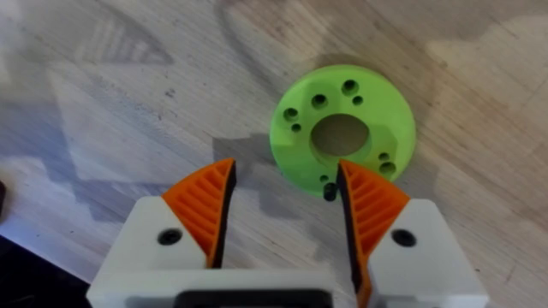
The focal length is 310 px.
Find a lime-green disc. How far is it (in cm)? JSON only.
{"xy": [343, 89], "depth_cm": 18.5}
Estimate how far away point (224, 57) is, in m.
0.202
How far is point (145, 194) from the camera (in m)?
0.263
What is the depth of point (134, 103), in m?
0.227
